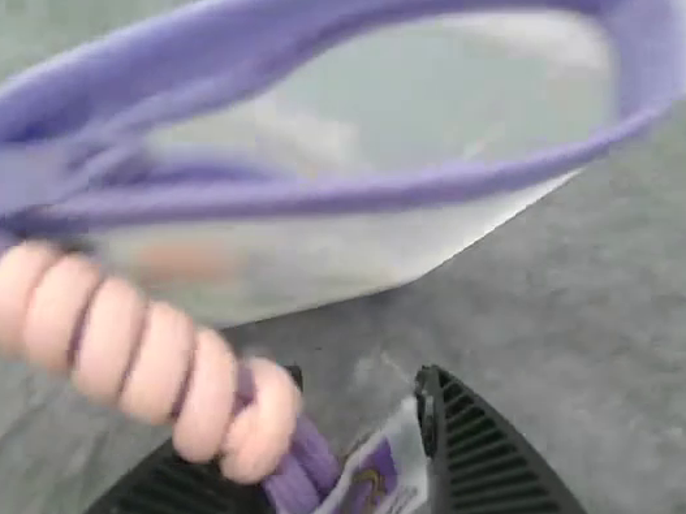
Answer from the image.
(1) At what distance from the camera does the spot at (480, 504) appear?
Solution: 0.086 metres
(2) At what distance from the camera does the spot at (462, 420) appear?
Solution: 0.110 metres
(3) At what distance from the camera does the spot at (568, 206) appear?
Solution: 0.346 metres
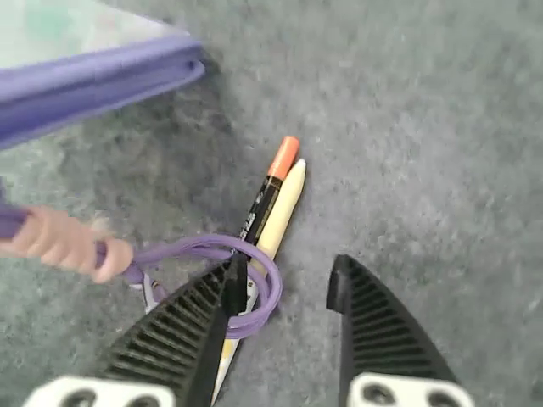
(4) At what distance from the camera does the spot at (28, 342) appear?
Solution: 0.205 metres
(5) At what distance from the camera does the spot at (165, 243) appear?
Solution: 0.213 metres
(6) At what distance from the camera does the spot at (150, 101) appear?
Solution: 0.237 metres
